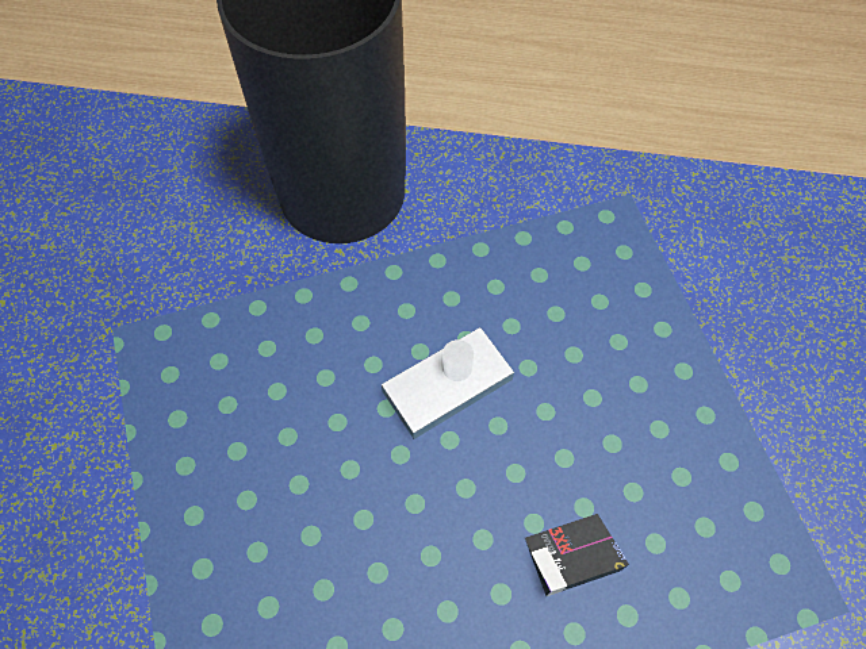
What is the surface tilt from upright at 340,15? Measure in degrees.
~0°
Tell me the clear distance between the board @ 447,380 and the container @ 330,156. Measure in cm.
~14.8 cm
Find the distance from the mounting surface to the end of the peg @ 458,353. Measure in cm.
~2.9 cm
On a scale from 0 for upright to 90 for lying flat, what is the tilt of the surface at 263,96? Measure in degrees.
~0°
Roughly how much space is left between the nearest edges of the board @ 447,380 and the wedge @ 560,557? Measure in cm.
~12.0 cm
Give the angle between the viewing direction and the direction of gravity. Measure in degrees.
~27°
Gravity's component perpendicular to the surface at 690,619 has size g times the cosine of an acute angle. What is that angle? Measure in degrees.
~0°
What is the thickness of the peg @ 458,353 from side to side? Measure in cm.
~2.7 cm
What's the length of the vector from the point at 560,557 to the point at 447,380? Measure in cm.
~17.6 cm
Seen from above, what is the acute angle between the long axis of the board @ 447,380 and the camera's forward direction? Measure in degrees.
~57°
